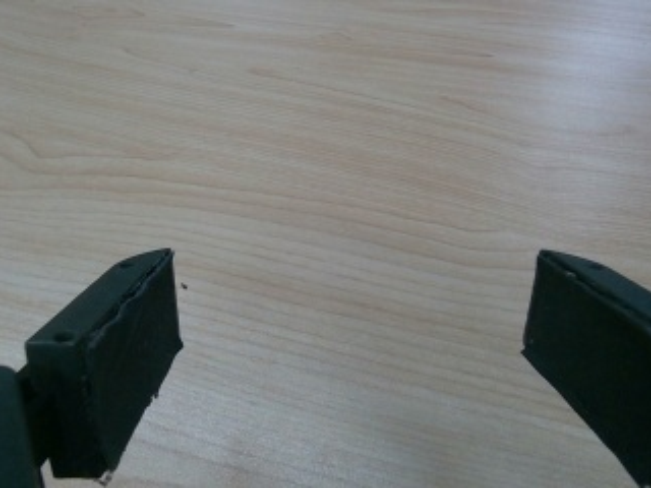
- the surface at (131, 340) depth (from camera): 7 cm
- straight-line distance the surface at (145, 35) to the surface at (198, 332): 24 cm
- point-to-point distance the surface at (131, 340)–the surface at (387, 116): 20 cm
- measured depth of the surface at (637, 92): 26 cm
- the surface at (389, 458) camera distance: 13 cm
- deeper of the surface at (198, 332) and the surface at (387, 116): the surface at (387, 116)
